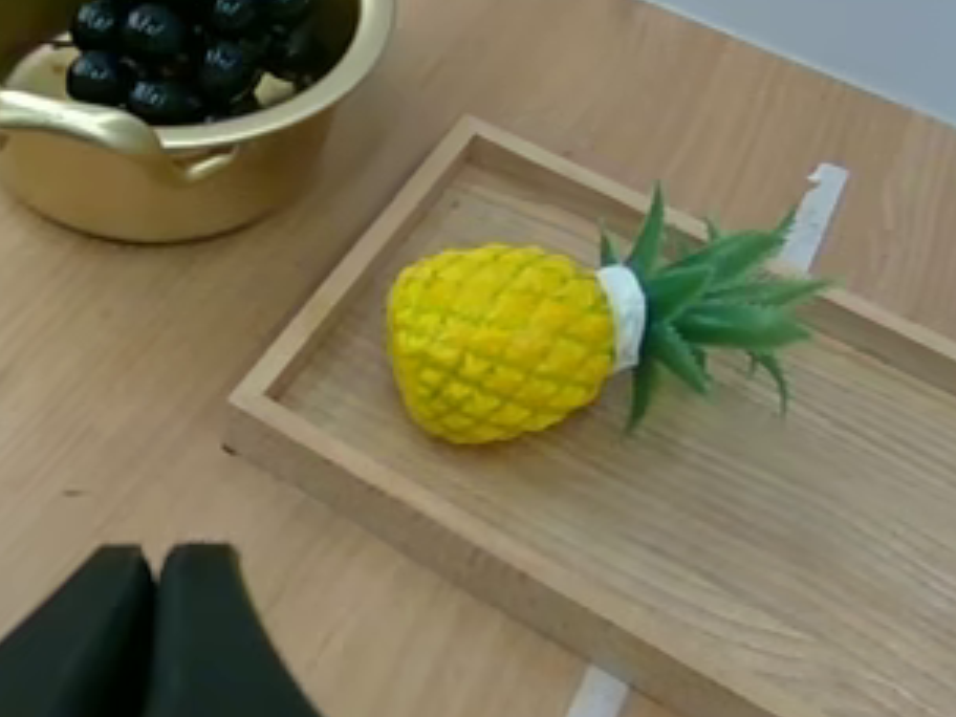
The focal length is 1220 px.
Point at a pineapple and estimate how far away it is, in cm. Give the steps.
Location: (514, 334)
Endpoints: (388, 339), (828, 285)
Span in the image = sqrt((828 - 388)^2 + (339 - 285)^2) = 443 px
Physical span: about 13.2 cm
Depth = focal length * physical span / span in the image = 1220 * 13.2 / 443 = 36.4 cm
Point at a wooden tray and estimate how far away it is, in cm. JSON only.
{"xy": [897, 586], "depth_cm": 36.1}
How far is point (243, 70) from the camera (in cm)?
42.0
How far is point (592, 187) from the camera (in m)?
0.44
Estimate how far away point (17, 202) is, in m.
0.45
